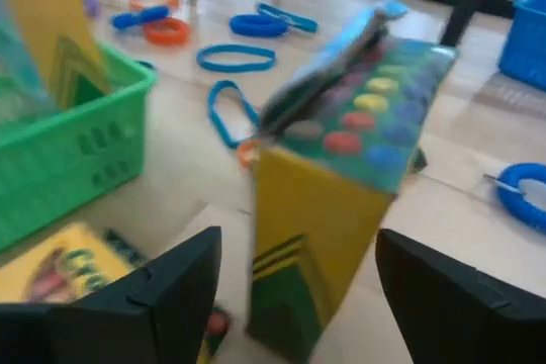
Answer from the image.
- How much up or down, in tool terms, separates the jaws' aim from the upright crayon box at (333,192)? A rough figure will do. Say it as you would aloud.
- Up three centimetres.
- what depth is the upright crayon box at (333,192) at
A rough figure will do. Say it as you would aloud.
- Six centimetres.
